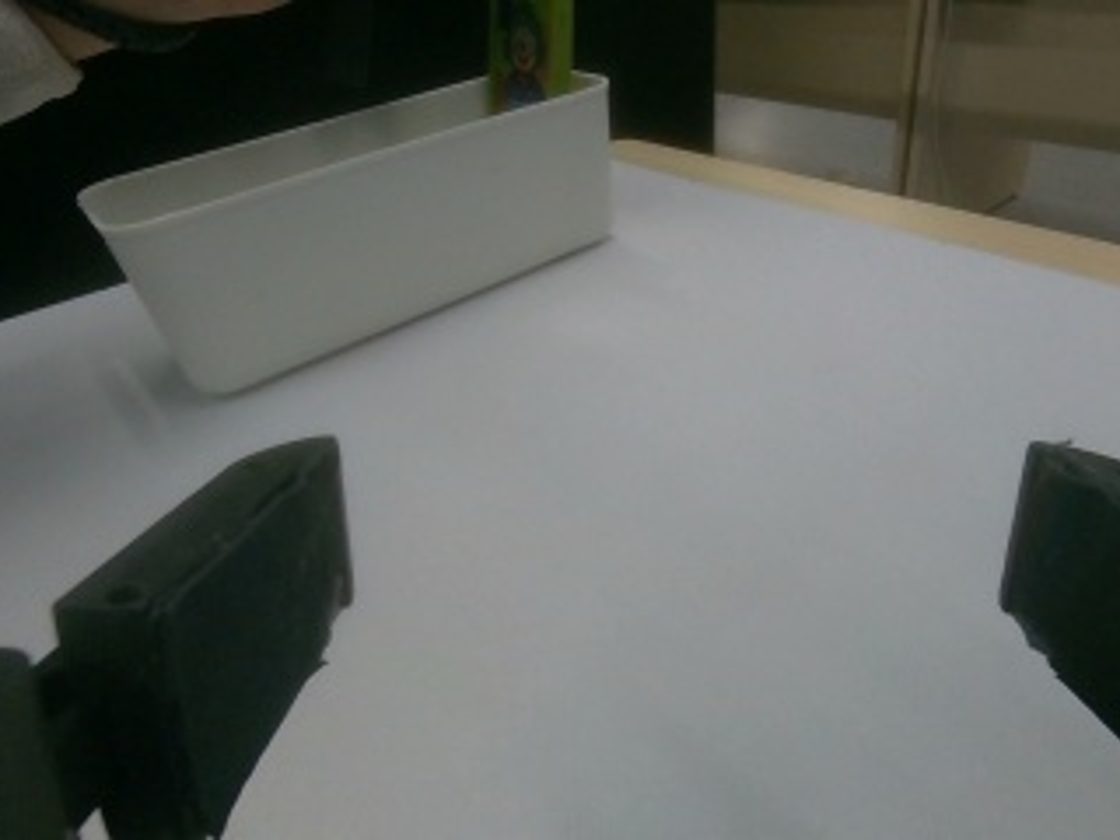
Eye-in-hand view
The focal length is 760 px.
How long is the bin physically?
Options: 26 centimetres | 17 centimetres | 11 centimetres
26 centimetres
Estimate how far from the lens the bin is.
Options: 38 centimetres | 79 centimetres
38 centimetres
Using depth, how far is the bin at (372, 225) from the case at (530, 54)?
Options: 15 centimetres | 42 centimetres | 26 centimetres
15 centimetres
